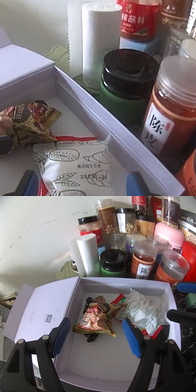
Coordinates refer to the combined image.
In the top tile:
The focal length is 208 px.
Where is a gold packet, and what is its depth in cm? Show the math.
Pixel: (22, 123)
Opposite edges: (18, 104), (23, 146)
Span in pixels = √((23 - 18)² + (146 - 104)²) = 42 px
Physical span ≈ 4.4 cm
Distance = focal length × physical span / span in pixels = 208 × 4.4 / 42 = 21.8 cm
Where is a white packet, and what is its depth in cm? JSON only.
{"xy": [83, 180], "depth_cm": 17.4}
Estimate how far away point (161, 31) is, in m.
0.279
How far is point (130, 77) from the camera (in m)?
0.231
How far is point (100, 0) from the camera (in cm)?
36.1
